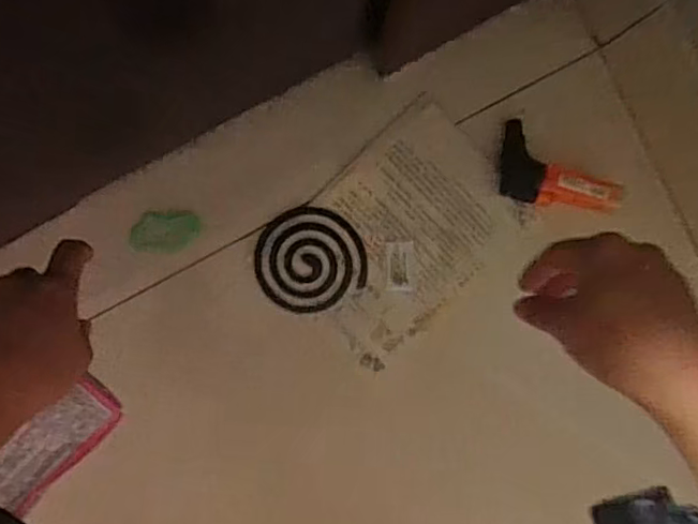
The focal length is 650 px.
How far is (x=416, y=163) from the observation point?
23.61 inches

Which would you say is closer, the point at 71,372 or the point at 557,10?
the point at 71,372

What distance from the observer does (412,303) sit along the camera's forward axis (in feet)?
1.990

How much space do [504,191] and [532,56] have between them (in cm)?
12.0

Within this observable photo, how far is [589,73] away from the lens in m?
0.630

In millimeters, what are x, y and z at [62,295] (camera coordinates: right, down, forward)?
(-161, 19, 354)

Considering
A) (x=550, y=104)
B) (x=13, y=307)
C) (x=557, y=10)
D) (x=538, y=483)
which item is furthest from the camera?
(x=538, y=483)

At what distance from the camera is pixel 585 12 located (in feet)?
1.921

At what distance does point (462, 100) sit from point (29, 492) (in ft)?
1.533

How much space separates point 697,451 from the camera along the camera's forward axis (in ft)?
0.857

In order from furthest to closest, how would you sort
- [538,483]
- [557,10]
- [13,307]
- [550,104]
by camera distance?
1. [538,483]
2. [550,104]
3. [557,10]
4. [13,307]

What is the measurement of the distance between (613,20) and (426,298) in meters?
0.285

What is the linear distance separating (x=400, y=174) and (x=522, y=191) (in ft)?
0.357

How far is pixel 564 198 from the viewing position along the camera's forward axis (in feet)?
1.908

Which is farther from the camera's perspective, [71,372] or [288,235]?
[288,235]

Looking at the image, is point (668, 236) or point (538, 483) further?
point (538, 483)

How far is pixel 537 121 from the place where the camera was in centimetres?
69.5

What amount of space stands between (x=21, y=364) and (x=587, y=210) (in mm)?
466

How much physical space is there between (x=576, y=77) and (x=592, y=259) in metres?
0.380

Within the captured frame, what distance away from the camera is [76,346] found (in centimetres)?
35.4

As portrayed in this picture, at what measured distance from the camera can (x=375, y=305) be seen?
602 mm

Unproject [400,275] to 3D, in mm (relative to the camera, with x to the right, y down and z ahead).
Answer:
(47, 13, 602)

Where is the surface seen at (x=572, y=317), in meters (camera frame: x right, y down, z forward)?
(0.109, 0.028, 0.324)
